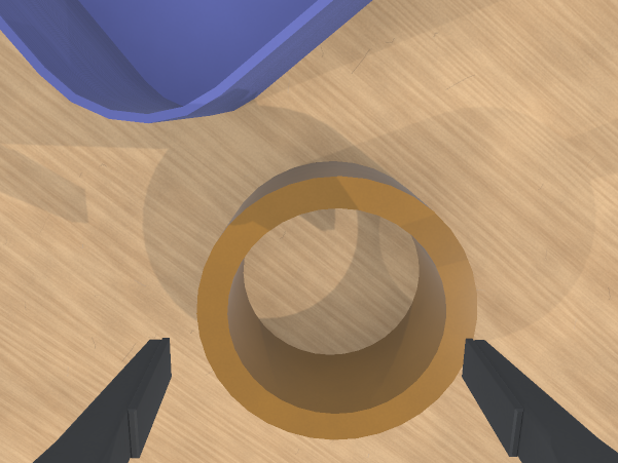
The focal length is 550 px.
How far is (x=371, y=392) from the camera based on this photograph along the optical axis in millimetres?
208

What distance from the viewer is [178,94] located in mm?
217

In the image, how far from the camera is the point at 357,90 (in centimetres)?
22.0

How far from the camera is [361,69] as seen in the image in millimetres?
218

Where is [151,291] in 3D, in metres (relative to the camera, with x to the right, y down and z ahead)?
(-0.069, 0.026, 0.239)

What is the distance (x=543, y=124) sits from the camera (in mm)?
223

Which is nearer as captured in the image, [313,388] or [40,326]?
[313,388]

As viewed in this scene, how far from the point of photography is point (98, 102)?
0.453ft

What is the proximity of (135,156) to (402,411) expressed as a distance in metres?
0.145

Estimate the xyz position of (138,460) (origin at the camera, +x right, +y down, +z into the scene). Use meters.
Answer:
(-0.081, 0.109, 0.258)

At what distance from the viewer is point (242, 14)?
0.210m

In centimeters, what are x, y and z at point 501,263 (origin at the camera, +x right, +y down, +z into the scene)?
(8.2, 1.4, 23.6)

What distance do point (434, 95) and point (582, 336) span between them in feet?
0.411

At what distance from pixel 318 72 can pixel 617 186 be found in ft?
0.434

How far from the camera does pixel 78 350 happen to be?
0.246m

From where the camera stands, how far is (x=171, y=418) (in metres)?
0.253

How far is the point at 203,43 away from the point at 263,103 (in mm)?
32

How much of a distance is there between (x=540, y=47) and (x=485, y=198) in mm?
62

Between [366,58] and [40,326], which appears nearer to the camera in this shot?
[366,58]

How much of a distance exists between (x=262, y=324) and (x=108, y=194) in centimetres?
8.6
